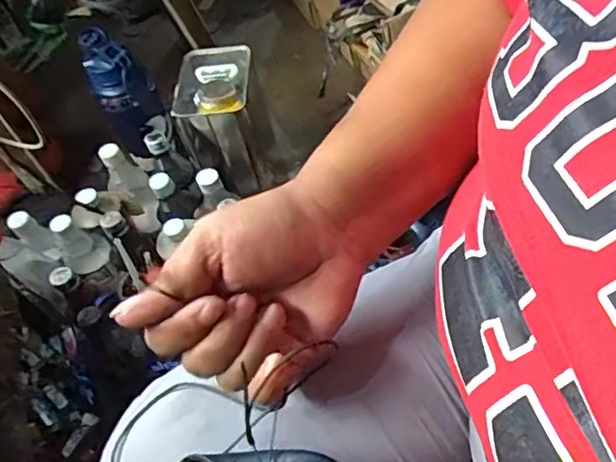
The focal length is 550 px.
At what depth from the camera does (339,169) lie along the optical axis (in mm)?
293

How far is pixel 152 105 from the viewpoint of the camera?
3.032 feet

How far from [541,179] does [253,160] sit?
89.8 cm

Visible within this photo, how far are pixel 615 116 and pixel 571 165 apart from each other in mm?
17

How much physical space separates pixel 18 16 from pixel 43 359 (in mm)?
930

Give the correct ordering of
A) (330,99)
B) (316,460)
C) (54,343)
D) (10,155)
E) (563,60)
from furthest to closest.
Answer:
(330,99) → (10,155) → (54,343) → (316,460) → (563,60)

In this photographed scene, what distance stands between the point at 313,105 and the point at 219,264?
95.8 cm

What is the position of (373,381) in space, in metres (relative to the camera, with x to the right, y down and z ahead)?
(0.038, 0.087, 0.311)

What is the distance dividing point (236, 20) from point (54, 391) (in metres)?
0.901

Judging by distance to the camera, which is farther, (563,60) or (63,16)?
(63,16)

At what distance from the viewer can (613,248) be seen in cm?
14.4

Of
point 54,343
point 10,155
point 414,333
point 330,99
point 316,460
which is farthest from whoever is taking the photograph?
point 330,99

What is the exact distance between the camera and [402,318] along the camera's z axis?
1.081 ft

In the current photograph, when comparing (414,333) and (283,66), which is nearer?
(414,333)

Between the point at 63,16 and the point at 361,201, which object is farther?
the point at 63,16

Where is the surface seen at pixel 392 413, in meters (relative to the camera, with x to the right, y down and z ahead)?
(0.048, 0.104, 0.306)

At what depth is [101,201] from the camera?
89.6 cm

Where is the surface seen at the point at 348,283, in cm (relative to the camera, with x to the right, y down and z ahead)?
(2.1, 2.7, 28.4)

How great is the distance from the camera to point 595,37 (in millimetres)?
158

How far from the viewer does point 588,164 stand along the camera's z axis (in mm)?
151

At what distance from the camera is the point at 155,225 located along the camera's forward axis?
989mm

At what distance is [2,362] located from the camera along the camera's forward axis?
0.565 meters

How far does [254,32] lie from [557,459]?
4.251 ft
